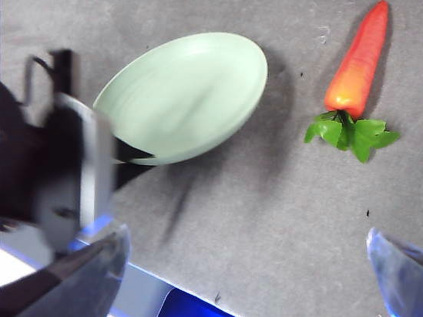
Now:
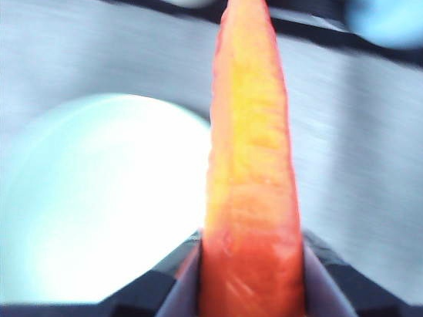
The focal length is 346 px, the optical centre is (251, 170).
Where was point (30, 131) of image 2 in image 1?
[129, 64]
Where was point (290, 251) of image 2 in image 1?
moved
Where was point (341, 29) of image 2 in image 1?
out of view
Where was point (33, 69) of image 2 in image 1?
[126, 26]
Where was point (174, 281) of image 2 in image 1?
on the gripper
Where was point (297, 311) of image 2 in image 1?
on the gripper
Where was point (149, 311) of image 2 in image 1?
on the gripper
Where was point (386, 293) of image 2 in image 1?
on the gripper
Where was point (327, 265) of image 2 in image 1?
on the gripper
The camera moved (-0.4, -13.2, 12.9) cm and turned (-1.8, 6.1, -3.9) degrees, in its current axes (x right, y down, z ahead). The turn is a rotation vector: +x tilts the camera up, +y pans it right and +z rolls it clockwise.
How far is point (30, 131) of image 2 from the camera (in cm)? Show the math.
In image 1: (129, 64)
Lens distortion: small
Without the rotation = (129, 64) rotated by (1.8, -6.1, 3.9) degrees = (93, 37)
Parallax in y = 37 - 131 = -94 px
Pixels from centre = 37 - 170 = -133 px
Depth = (focal length * move down - pixels from centre * move ahead) / parallax = (346 * (-13.2) - (-133) * 12.9) / (-94) = (-4567.2 - (-1715.7)) / (-94) = -2851.5 / (-94) = 30.3 cm
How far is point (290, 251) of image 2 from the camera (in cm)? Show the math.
In image 1: it moved, so can't triangulate
Depth by eye ~ 10.3 cm
